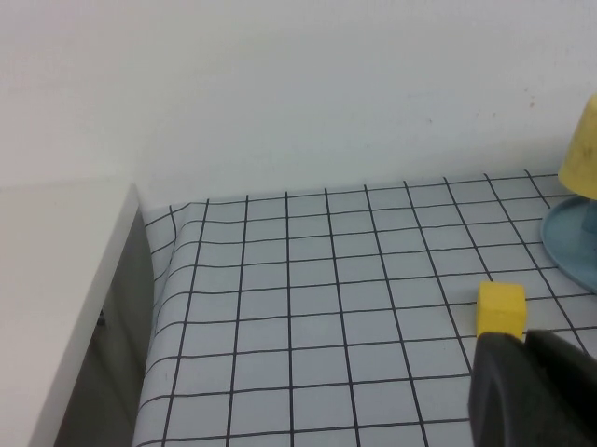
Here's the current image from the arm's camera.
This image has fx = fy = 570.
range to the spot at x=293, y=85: 646 millimeters
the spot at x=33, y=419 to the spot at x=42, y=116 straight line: 373 millimeters
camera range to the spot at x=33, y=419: 427 millimeters
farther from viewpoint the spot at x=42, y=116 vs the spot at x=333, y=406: The spot at x=42, y=116
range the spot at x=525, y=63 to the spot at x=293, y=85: 261 millimeters
